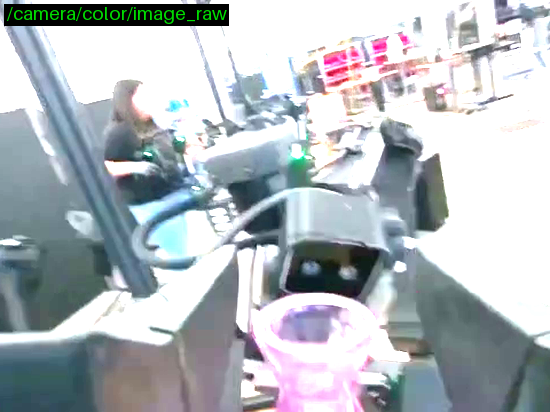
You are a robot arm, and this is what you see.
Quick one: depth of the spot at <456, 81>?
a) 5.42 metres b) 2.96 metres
a)
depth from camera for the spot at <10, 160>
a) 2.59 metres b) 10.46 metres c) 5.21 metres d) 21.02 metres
a)
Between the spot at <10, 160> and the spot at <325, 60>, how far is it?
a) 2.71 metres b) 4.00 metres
b)
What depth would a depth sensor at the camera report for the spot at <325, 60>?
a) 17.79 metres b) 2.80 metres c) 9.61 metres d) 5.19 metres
d)
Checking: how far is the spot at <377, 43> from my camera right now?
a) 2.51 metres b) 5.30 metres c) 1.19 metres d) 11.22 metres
b)
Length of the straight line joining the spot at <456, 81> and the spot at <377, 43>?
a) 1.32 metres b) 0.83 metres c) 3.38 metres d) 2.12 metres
a)
